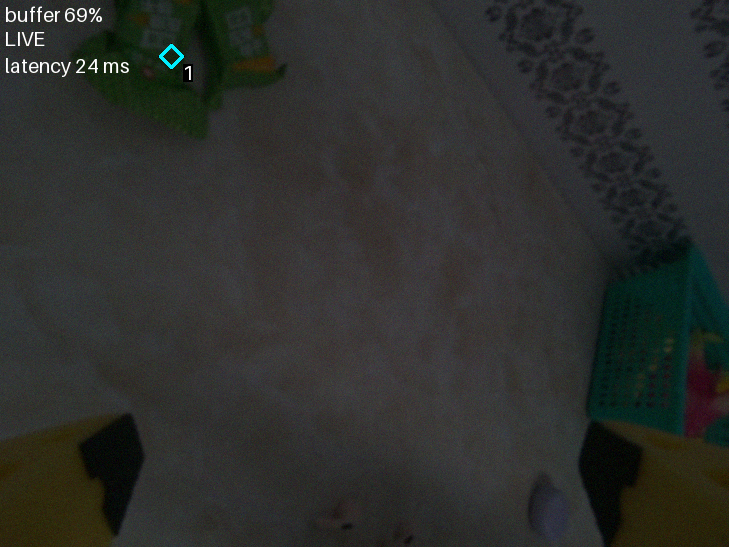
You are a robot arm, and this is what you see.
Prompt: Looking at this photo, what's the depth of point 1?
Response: About 22.7 cm.

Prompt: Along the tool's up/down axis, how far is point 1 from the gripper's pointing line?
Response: 7.4 cm up.

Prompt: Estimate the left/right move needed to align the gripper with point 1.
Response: 9.7 cm to the left.

